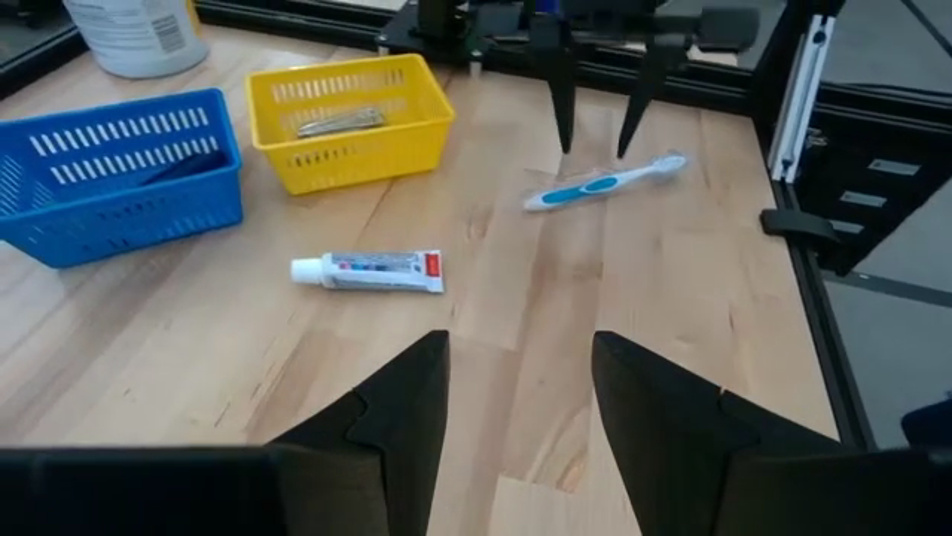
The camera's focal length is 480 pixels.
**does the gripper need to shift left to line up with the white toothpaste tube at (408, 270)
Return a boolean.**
true

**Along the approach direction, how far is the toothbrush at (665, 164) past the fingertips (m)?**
0.345 m

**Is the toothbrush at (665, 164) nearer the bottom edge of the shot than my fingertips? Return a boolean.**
false

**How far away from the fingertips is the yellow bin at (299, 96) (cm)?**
39.8 cm

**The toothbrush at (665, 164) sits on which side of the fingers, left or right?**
right

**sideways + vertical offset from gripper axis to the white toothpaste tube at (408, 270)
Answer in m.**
left: 0.060 m, then down: 0.057 m

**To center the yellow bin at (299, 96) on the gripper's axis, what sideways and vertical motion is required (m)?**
left: 0.171 m, then up: 0.057 m

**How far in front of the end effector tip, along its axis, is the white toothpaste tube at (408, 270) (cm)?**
21.7 cm

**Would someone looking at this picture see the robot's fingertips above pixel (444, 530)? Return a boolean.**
true

